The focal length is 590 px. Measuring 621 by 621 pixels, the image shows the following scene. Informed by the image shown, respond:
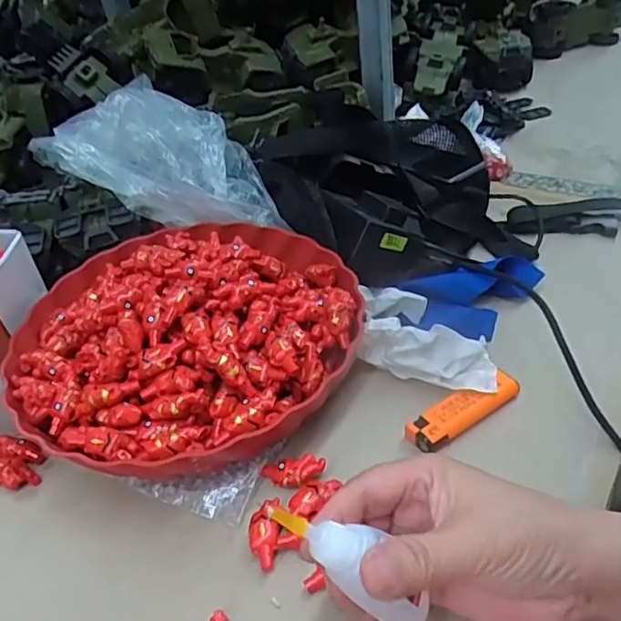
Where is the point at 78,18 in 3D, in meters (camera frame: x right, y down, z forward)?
(-0.355, -0.447, 0.897)

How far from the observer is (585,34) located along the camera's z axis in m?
1.013

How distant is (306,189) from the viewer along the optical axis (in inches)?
20.11

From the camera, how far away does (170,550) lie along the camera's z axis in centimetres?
33.5

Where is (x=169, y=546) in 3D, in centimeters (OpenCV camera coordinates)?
(-8.1, 13.6, 33.6)

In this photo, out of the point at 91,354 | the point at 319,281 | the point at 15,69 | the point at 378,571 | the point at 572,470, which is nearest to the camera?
the point at 378,571

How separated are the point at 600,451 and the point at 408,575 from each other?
0.657ft

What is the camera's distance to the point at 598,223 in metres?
0.535

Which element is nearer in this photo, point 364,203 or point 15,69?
point 364,203

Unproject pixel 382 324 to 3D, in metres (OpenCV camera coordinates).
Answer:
(0.052, 0.010, 0.417)

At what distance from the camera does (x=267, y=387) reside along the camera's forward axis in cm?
36.4

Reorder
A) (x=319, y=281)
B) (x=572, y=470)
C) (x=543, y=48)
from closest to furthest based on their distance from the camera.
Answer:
(x=572, y=470), (x=319, y=281), (x=543, y=48)

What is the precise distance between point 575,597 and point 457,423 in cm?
13.4

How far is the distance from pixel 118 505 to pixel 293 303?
0.562ft

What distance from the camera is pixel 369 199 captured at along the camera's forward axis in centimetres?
49.9

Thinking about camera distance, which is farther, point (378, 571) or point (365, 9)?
point (365, 9)

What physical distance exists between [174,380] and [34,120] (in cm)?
44.3

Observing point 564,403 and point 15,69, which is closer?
point 564,403

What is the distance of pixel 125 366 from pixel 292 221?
0.213m

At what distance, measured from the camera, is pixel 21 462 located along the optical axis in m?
0.389

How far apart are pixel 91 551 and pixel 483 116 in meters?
0.657

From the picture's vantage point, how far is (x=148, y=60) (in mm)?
763

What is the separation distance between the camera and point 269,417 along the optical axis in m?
0.341
